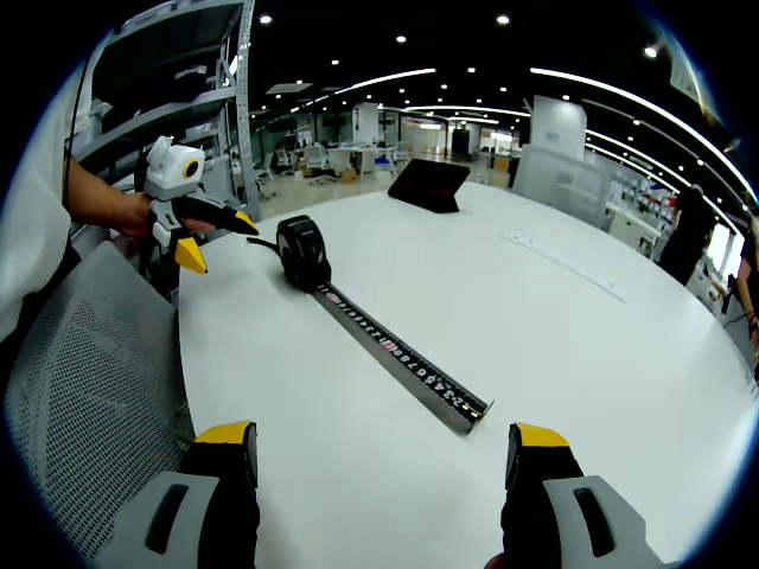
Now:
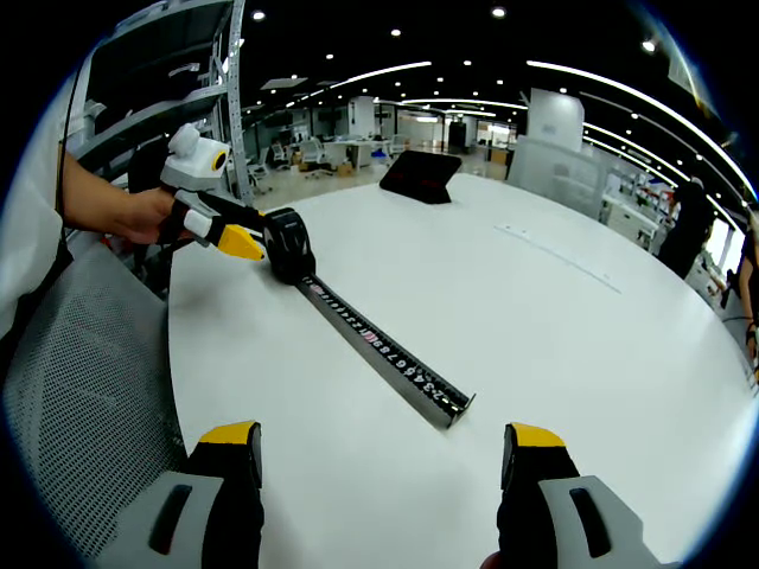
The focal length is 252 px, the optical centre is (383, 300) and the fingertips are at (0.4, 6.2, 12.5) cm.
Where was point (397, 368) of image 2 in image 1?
[418, 376]
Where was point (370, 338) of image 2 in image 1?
[390, 347]
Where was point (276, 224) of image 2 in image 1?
[293, 232]
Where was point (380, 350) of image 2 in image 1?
[400, 358]
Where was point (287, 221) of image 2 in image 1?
[304, 228]
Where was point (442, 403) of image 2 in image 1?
[463, 410]
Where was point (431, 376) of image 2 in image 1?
[450, 384]
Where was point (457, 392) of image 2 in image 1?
[476, 399]
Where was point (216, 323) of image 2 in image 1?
[227, 326]
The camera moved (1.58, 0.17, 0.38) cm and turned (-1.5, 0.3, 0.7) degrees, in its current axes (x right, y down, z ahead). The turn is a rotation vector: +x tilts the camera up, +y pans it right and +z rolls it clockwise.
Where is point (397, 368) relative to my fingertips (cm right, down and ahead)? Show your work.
In image 1: (418, 376)
Lens distortion: small
Corrected for the turn = (418, 376) rotated by (1.5, -0.3, -0.7) degrees = (417, 368)
Shift in x = 417 - 397 = 20 px
Pixels from centre = 417 - 383 = 34 px
Depth = (focal length · move right - pixels from centre · move ahead) / shift = (252 · 1.58 - 34 · 0.38) / 20 = (398.16 - 12.92) / 20 = 385.24 / 20 = 19.3 cm
Right of the camera = (x - centre x) · depth / focal length = (397 - 383) · 19.3 / 252 = 1.1 cm
Down from the camera = (y - centre y) · depth / focal length = (368 - 300) · 19.3 / 252 = 5.2 cm
Offset = (right, down, depth) - fingertips = (1.1, 5.2, 19.3) - (0.4, 6.2, 12.5) = (0.7, -1.0, 6.8) cm
If I closed now, would that point be between the fingertips? no
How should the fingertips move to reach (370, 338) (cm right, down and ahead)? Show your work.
In image 1: (390, 347)
Lens distortion: small
Corrected for the turn = (390, 347) rotated by (1.5, -0.3, -0.7) degrees = (389, 340)
Shift in x = 389 - 370 = 19 px
Pixels from centre = 389 - 383 = 6 px
Depth = (focal length · move right - pixels from centre · move ahead) / shift = (252 · 1.58 - 6 · 0.38) / 19 = (398.16 - 2.28) / 19 = 395.88 / 19 = 20.8 cm
Right of the camera = (x - centre x) · depth / focal length = (370 - 383) · 20.8 / 252 = -1.1 cm
Down from the camera = (y - centre y) · depth / focal length = (338 - 300) · 20.8 / 252 = 3.1 cm
Offset = (right, down, depth) - fingertips = (-1.1, 3.1, 20.8) - (0.4, 6.2, 12.5) = (-1.5, -3.1, 8.3) cm
If I closed now, would that point be between the fingertips? no
